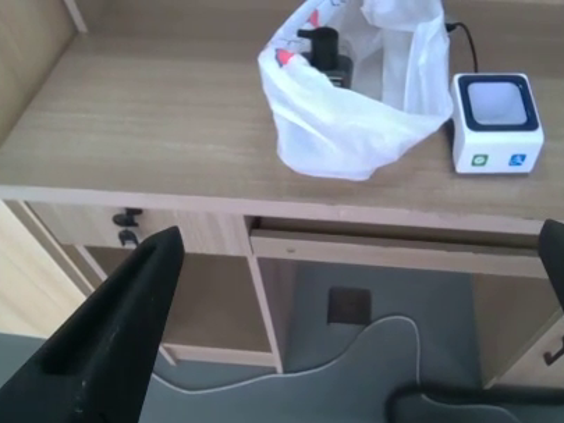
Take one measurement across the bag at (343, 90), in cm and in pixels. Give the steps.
Actual size ~ 20.4 cm
Endpoints: (263, 90), (447, 90)
Size in the image = 447 - 263 = 184 px
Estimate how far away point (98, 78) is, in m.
0.616
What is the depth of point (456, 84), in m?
0.516
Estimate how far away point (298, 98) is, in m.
0.454
